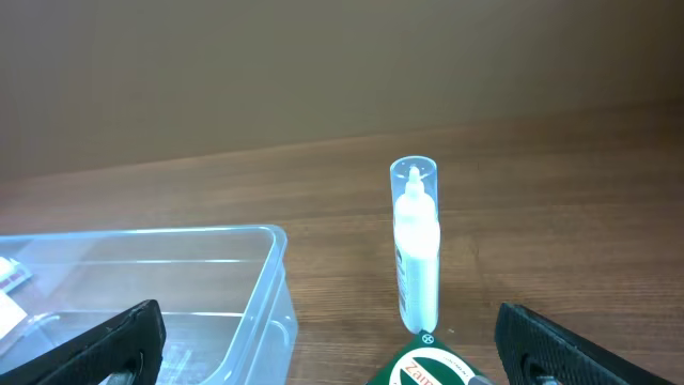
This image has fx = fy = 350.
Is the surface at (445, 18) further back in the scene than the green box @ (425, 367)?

yes

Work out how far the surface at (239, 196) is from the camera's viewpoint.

50.9 centimeters

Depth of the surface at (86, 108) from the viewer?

62.0 centimeters

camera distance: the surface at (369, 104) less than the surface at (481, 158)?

no

